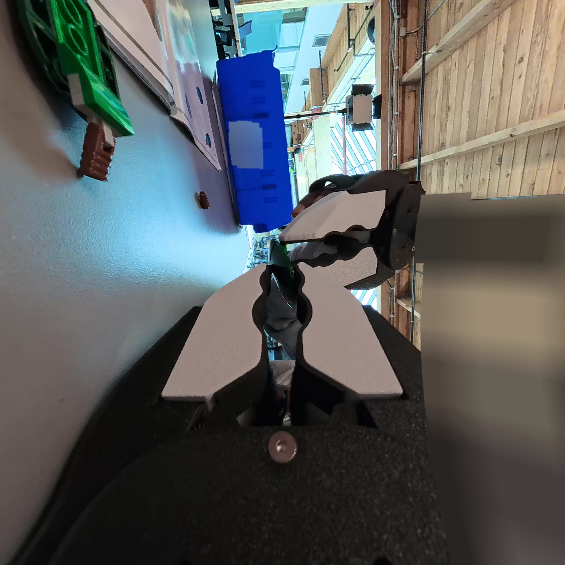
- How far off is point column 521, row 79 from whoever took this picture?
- It's roughly 234.1 centimetres from the lens.
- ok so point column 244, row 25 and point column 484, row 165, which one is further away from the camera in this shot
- Point column 244, row 25 is further.
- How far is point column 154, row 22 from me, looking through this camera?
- 12.8 centimetres or so.
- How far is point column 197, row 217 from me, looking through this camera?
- Approximately 19.9 centimetres.
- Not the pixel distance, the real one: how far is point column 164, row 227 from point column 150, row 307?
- 4.9 centimetres or so.
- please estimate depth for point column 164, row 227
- Maybe 12.8 centimetres.
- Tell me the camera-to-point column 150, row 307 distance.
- It's about 10.1 centimetres away.
